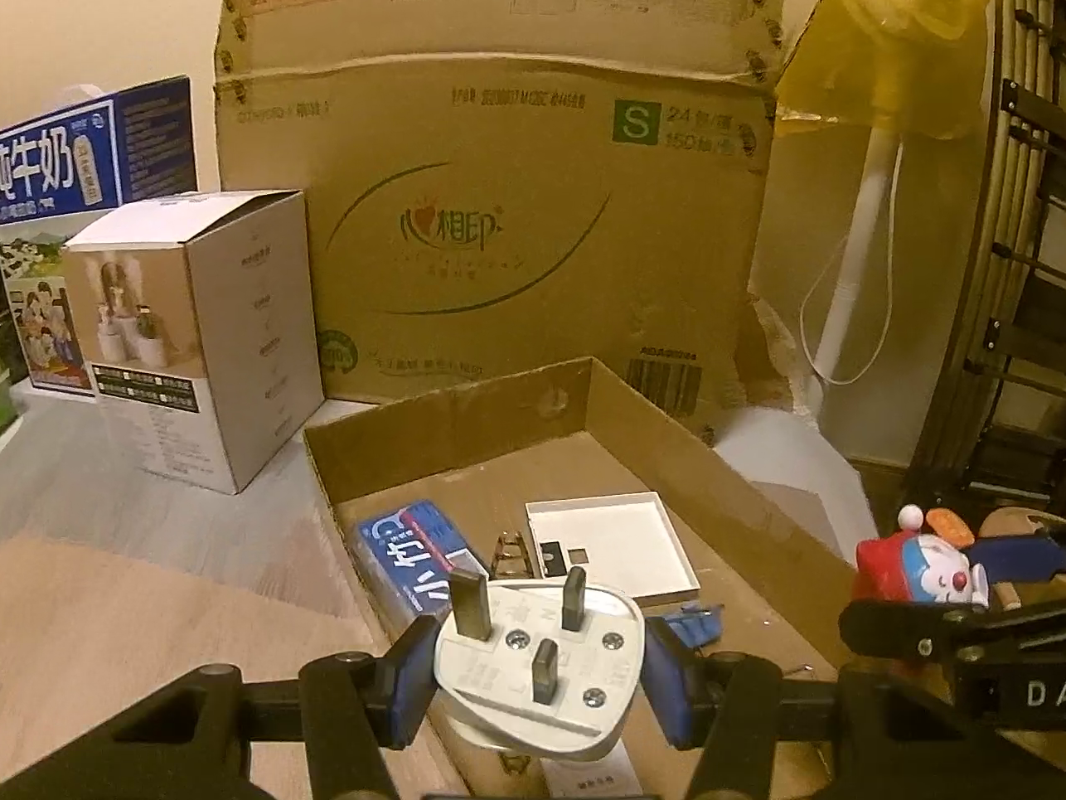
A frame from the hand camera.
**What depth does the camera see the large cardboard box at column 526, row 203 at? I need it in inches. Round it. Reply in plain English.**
It's roughly 15 inches from the lens.

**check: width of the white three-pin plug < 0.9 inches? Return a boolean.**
false

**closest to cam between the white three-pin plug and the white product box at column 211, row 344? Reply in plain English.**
It's the white three-pin plug.

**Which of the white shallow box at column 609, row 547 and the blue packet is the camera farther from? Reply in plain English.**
It's the white shallow box.

